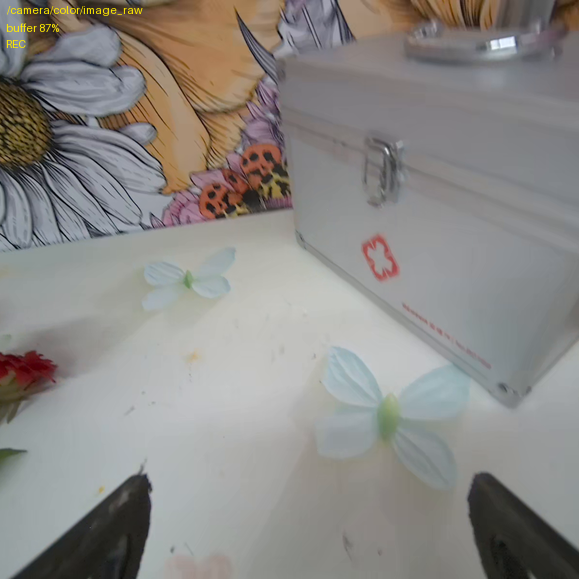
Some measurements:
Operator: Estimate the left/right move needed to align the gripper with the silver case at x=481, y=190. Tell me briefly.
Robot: Probably 84 mm right.
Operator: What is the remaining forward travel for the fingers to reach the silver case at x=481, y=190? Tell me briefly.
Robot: Still 104 mm.
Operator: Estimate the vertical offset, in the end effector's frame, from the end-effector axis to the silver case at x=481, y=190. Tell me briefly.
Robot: Around 63 mm up, I think.
